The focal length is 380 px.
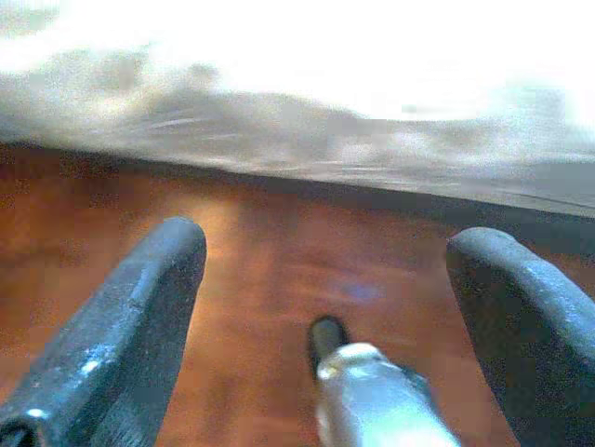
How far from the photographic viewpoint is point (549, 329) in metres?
0.06

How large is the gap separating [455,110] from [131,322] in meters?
0.28

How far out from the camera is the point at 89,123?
0.36 meters

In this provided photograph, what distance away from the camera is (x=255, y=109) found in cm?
30.9

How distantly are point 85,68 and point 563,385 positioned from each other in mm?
355

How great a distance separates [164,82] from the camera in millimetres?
297

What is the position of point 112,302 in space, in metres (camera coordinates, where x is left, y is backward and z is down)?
(0.031, -0.063, 0.013)

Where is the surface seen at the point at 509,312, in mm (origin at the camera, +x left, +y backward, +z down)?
(-43, -75, 18)

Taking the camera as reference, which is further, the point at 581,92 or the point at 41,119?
the point at 41,119

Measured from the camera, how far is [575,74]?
25.4 centimetres

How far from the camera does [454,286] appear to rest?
10.2cm

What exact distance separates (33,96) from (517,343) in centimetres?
40.8

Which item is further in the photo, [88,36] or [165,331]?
[88,36]

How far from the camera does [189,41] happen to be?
0.28m

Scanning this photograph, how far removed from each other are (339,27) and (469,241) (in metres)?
0.22

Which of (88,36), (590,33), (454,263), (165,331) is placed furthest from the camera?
(88,36)

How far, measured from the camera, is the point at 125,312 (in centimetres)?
6.1

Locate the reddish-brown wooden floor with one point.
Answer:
(279, 270)
